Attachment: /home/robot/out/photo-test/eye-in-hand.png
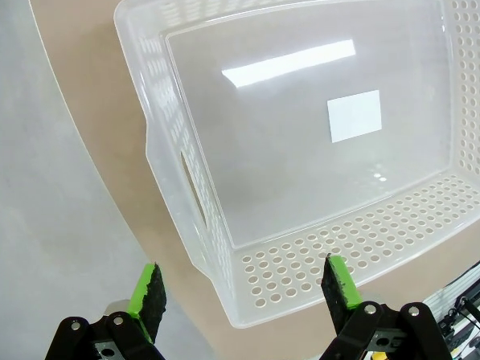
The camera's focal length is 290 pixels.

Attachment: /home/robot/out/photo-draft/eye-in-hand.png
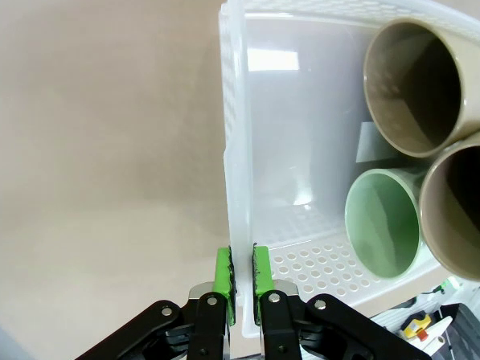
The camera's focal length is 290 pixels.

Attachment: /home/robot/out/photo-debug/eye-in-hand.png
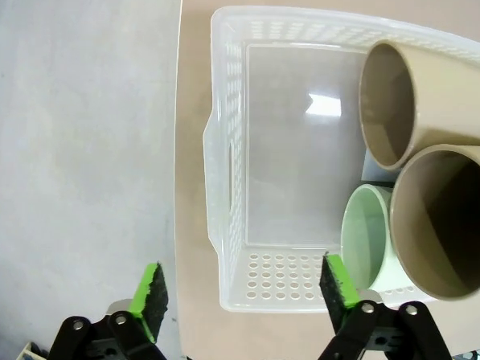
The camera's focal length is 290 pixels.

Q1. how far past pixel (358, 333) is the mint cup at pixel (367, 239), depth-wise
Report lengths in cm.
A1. Around 15.4 cm

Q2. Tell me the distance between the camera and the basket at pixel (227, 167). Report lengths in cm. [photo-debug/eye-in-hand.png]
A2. Around 18.8 cm

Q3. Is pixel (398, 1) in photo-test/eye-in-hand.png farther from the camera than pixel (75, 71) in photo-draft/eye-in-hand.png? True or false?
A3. True

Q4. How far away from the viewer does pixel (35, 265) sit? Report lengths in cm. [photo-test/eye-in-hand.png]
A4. Around 113.0 cm

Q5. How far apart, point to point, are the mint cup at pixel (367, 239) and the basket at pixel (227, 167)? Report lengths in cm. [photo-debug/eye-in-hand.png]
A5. Around 14.4 cm

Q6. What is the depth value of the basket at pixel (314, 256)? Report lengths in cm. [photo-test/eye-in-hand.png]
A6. Around 22.6 cm

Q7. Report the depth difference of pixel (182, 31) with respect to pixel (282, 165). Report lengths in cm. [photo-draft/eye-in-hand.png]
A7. Around -5.8 cm

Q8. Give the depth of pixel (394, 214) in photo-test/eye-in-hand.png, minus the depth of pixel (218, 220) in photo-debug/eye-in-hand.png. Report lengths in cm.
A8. 4.9 cm

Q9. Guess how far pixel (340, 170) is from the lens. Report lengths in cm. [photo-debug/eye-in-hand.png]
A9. Around 24.4 cm

